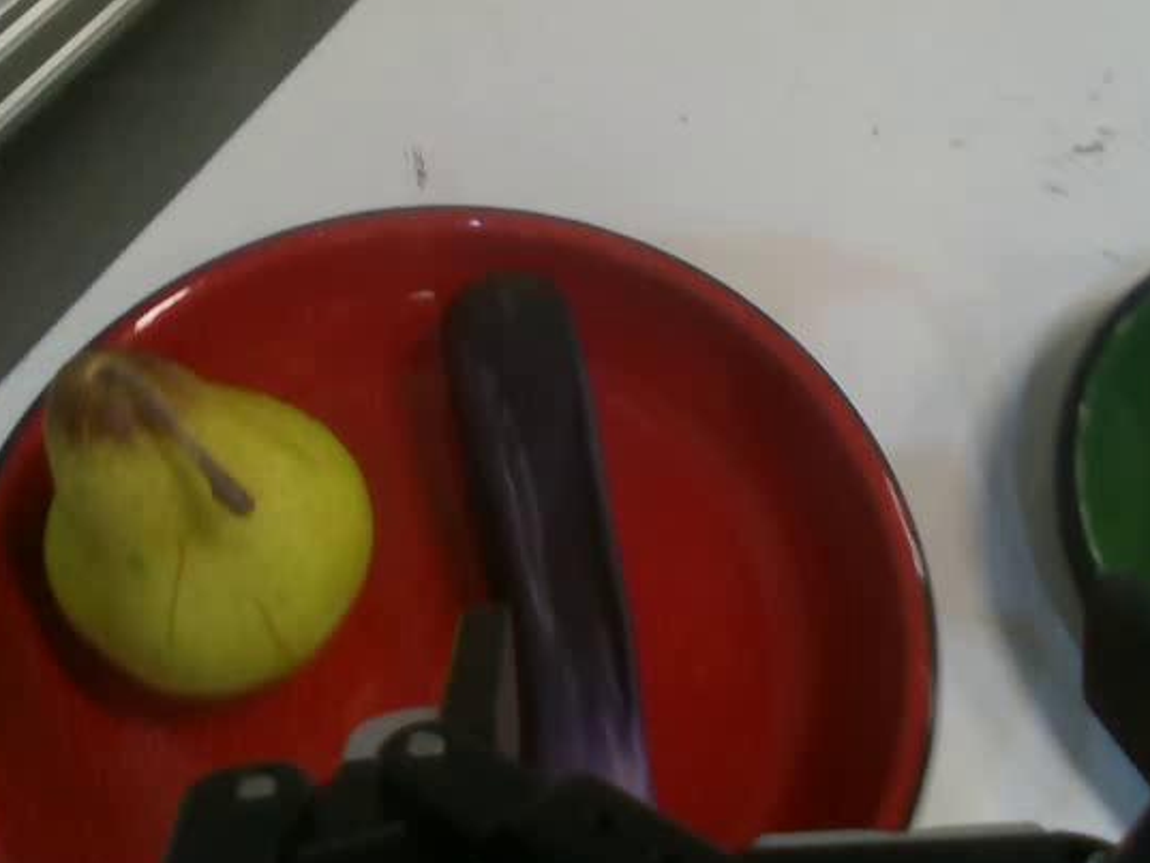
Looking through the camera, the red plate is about 0.37 m away.
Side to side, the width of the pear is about 0.07 m.
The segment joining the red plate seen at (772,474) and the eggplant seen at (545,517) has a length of 0.07 m.
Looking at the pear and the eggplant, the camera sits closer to the pear.
